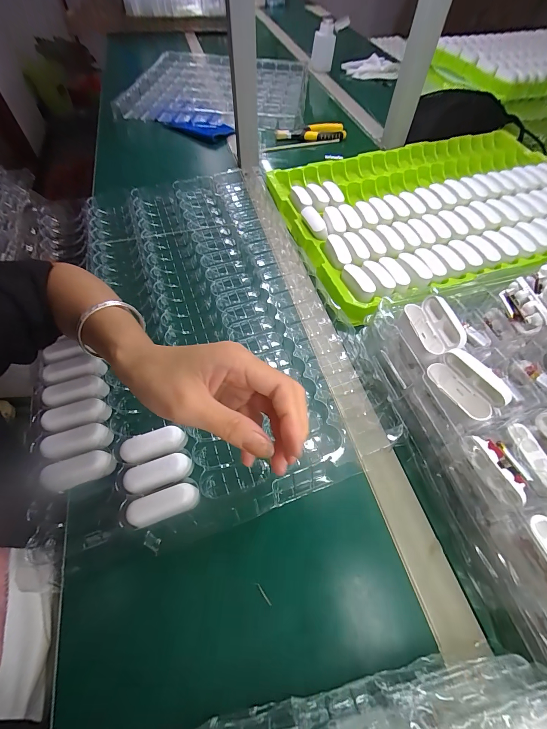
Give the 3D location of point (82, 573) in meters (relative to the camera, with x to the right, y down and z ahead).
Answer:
(-0.169, 0.185, 0.269)

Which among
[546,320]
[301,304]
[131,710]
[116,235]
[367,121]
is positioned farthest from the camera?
[367,121]

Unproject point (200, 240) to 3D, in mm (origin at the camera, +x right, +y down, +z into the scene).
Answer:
(-124, -210, 515)

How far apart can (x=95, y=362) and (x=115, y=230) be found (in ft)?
0.943

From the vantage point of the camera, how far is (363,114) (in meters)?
0.887

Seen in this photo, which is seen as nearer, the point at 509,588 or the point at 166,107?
the point at 509,588

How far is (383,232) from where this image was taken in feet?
1.628

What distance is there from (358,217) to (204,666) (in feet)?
1.944

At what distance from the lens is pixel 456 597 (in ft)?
0.882

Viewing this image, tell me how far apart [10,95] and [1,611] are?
272.3cm

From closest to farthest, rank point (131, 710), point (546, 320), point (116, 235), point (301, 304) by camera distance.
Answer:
point (131, 710) → point (546, 320) → point (301, 304) → point (116, 235)

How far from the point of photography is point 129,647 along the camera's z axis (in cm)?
24.7

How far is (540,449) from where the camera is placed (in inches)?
11.28

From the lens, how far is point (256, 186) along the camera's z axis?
0.603 meters

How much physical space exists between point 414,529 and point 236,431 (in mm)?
223

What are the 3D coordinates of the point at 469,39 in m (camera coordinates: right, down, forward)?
(0.563, -0.936, 0.876)

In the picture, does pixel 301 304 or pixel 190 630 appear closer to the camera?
pixel 190 630

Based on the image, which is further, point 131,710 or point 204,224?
point 204,224

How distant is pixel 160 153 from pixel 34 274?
589 millimetres

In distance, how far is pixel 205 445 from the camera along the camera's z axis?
333mm

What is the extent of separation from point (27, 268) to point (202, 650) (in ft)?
1.247

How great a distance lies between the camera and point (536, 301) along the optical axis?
32.4cm

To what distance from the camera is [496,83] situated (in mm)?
769
